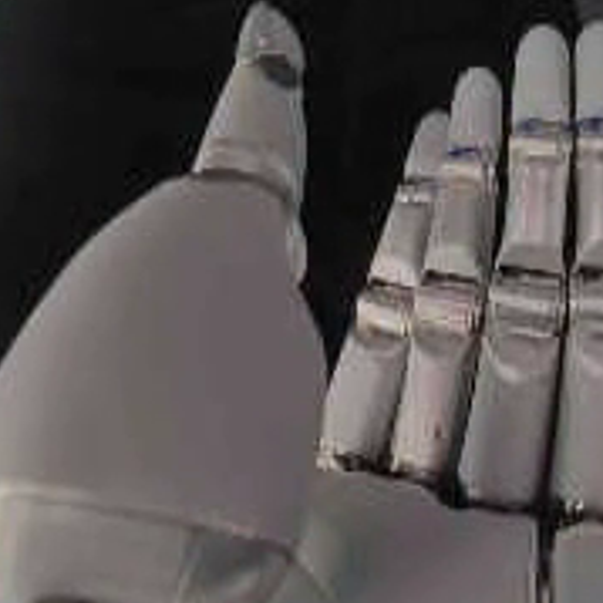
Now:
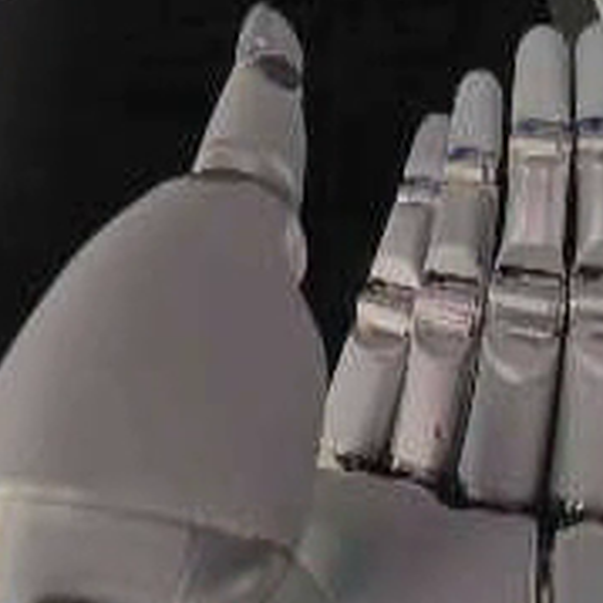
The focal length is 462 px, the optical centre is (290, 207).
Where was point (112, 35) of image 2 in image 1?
[127, 11]
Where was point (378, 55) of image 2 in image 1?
[396, 32]
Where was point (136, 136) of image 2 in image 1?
[151, 112]
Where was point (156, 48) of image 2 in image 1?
[171, 24]
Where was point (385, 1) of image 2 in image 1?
out of view
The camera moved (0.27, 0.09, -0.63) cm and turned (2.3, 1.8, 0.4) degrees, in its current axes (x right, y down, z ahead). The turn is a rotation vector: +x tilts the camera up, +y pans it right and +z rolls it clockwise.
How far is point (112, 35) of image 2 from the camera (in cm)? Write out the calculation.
In image 1: (127, 11)
Lens distortion: too large to triangulate
Depth by eye ≈ 115.2 cm
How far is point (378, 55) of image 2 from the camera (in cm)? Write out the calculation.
In image 1: (396, 32)
Lens distortion: too large to triangulate
Depth by eye ≈ 86.9 cm
